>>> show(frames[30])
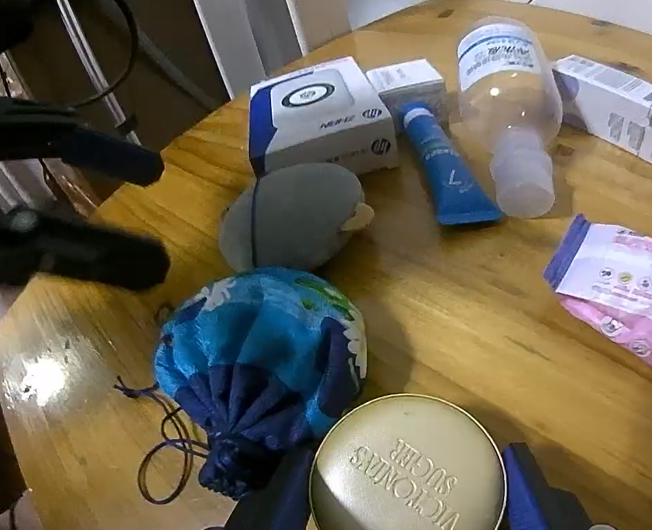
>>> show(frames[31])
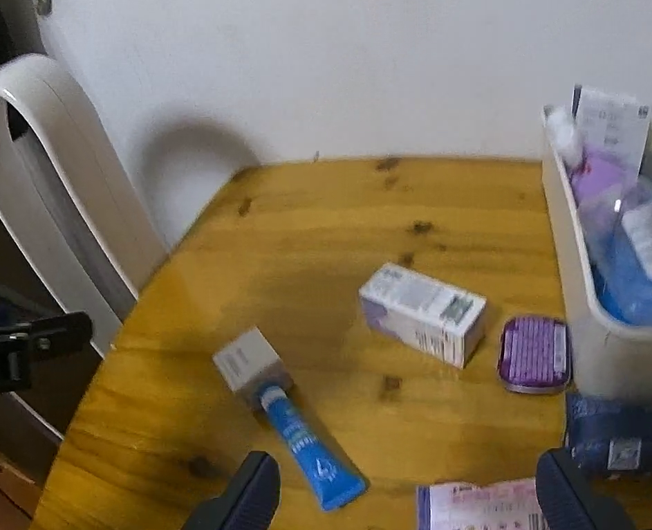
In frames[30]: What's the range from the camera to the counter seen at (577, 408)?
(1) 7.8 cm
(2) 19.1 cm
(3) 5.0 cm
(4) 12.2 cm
4
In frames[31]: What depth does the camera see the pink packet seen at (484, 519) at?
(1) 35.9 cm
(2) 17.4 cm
2
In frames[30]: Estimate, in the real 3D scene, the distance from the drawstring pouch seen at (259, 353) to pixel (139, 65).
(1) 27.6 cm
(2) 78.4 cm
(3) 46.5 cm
2
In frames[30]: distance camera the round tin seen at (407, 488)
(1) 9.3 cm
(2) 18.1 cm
1
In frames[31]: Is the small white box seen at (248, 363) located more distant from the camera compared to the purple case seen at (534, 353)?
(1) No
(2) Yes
2
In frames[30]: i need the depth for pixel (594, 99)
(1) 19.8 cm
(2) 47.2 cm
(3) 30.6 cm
1
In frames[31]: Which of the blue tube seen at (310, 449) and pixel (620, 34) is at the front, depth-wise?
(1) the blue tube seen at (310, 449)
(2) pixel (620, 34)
1
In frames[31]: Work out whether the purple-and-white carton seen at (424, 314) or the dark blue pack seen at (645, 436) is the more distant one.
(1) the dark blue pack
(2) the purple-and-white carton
2
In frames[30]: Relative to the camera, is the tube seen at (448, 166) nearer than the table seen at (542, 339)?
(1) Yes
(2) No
2
